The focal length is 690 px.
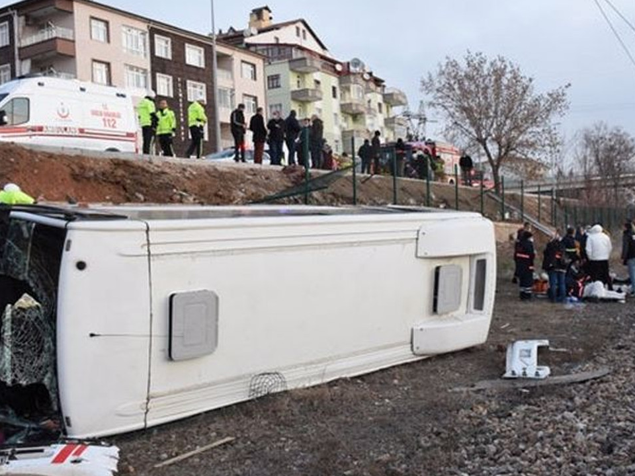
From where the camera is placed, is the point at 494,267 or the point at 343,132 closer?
the point at 494,267

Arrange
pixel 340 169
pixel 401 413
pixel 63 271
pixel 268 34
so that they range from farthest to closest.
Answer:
pixel 268 34 → pixel 340 169 → pixel 401 413 → pixel 63 271

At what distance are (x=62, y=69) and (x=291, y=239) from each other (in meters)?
42.8

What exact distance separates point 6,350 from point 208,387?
158cm

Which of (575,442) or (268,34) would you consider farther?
(268,34)

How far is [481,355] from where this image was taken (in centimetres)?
875

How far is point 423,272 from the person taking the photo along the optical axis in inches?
300

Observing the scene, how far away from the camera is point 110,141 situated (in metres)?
20.1

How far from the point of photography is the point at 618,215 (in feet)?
130

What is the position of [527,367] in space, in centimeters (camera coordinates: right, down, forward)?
(236, 145, 773)

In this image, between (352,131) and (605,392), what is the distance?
71.5 meters

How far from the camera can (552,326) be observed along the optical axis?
1111 cm

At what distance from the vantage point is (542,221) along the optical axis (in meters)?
30.8

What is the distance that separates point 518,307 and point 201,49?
45.3 metres

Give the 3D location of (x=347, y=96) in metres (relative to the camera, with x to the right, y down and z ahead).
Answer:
(3.37, -15.76, 77.44)

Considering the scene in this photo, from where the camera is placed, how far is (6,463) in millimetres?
4265

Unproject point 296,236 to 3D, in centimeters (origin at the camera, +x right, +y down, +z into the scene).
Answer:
(-19, -1, 632)

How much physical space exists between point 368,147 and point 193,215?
14809mm

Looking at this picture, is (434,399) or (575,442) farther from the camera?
(434,399)

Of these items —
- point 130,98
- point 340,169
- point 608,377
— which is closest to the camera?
point 608,377

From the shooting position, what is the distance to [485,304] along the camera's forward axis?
28.2ft

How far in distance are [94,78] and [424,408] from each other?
1729 inches

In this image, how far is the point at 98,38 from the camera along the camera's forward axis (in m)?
45.7
